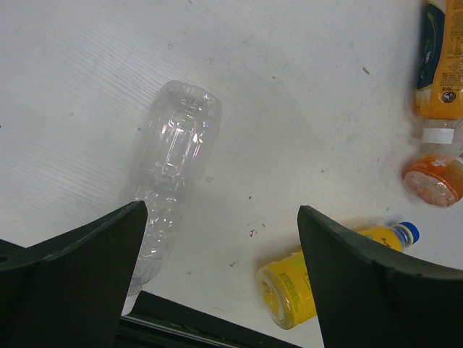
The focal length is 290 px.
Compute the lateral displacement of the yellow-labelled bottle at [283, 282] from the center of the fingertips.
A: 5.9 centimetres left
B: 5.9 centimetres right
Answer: B
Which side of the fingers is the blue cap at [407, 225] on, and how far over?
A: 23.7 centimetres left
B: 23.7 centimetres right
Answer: B
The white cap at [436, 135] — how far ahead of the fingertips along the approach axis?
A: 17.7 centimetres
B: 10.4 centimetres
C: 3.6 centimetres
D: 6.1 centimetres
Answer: A
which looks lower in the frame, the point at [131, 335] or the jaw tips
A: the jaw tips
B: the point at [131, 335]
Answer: B
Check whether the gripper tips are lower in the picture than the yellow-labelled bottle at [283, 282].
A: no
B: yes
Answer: A
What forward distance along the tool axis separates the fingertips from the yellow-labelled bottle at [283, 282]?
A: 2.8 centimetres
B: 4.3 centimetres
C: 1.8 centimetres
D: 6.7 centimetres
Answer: C
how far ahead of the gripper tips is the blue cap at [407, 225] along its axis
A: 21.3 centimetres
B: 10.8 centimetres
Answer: B
